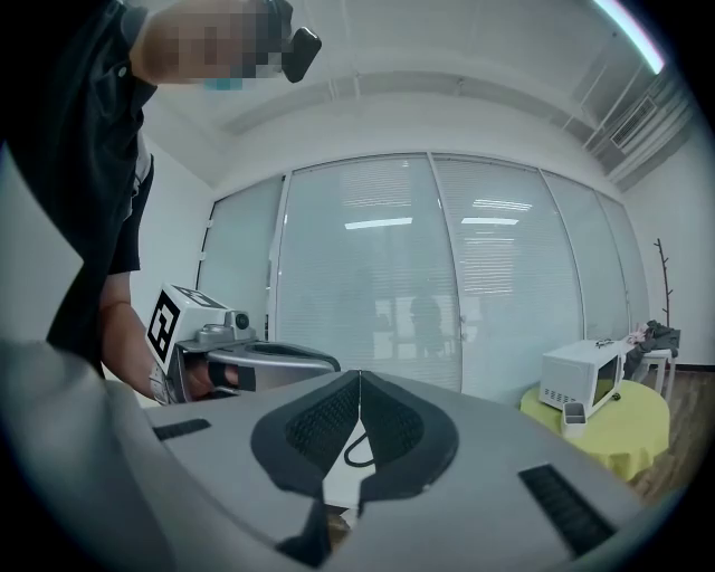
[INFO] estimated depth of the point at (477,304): 31 inches
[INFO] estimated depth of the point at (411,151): 39 inches
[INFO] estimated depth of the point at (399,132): 42 inches
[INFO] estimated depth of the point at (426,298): 33 inches
